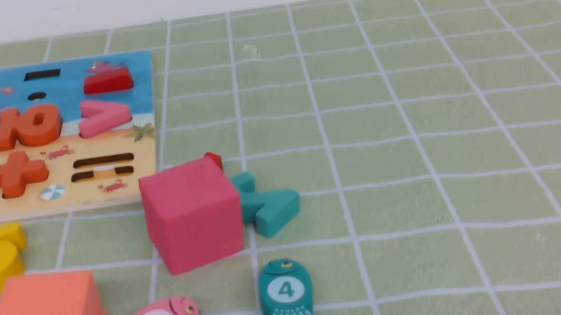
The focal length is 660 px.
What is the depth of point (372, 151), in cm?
36.9
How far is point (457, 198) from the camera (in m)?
0.33
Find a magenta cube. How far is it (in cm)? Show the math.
Location: (190, 198)
Endpoints: (177, 167), (210, 262)
Apparent size = √((210 − 177)² + (262 − 167)²) = 101 px
Physical size ≈ 4.8 cm
Depth = focal length × physical size / apparent size = 660 × 4.8 / 101 = 31.4 cm
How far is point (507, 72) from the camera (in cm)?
41.7
